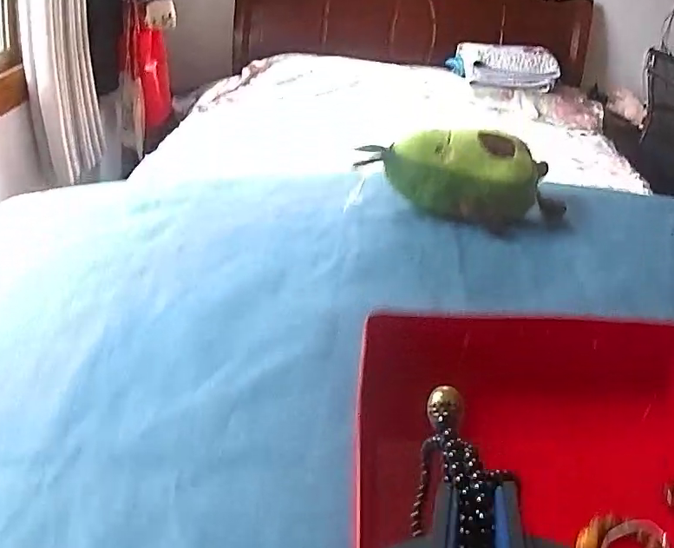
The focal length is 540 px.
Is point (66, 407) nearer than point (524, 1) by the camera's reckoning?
Yes

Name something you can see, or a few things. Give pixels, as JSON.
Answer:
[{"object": "black bead necklace", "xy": [463, 497]}]

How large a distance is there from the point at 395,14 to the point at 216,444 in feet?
8.51

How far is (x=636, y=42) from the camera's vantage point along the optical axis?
2432 mm

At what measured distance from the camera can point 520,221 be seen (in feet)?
2.03

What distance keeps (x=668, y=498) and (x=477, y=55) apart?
230.4 cm

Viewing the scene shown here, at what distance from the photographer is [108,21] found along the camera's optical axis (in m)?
1.97

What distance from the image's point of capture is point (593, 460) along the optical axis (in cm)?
32.8

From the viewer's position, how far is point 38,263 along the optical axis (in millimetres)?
602

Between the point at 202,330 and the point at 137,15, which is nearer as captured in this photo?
the point at 202,330

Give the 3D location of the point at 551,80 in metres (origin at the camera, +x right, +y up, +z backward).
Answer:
(0.897, 0.907, -2.162)

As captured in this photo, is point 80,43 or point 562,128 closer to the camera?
point 80,43

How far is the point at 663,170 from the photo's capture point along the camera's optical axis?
80.85 inches

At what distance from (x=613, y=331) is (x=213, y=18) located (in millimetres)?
2808

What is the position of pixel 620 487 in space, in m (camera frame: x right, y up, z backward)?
(0.191, -0.144, -0.306)

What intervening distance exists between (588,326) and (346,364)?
19.1 centimetres

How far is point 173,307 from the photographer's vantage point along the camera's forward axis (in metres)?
0.50

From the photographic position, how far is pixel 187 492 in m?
0.33
